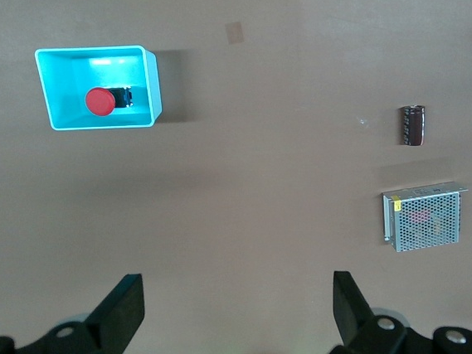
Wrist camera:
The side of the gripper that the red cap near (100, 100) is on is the left.
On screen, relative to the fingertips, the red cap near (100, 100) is higher.
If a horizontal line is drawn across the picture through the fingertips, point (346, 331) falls below it.
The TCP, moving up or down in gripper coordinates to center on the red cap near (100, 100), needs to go 11.5cm up.
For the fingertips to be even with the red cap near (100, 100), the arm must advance 26.7cm.
